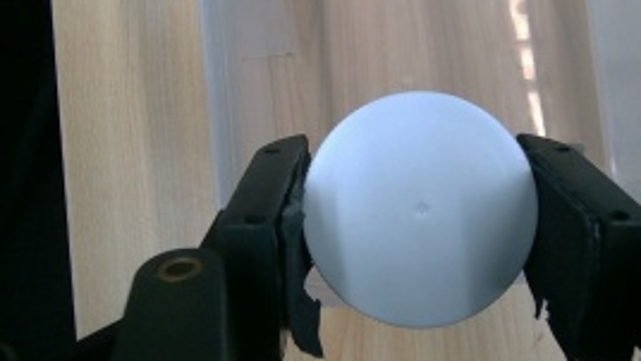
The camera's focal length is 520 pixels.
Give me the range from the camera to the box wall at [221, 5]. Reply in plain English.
The camera is separated from the box wall at [221, 5] by 15.7 centimetres.
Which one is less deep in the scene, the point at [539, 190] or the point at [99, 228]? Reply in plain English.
In the comparison between the point at [539, 190] and the point at [99, 228], the closer to the camera is the point at [539, 190].
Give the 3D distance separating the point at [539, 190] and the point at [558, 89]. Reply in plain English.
The 3D distance between the point at [539, 190] and the point at [558, 89] comes to 20.1 centimetres.
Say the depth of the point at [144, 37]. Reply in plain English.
Relative to the camera, the point at [144, 37] sits at a depth of 25.6 centimetres.
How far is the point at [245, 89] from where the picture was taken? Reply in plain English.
The range from the camera to the point at [245, 89] is 25.4 centimetres.
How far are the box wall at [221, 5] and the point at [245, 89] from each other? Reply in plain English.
The actual distance between the box wall at [221, 5] and the point at [245, 89] is close to 9.7 centimetres.
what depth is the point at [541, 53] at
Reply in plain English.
In camera coordinates, the point at [541, 53] has a depth of 25.0 centimetres.
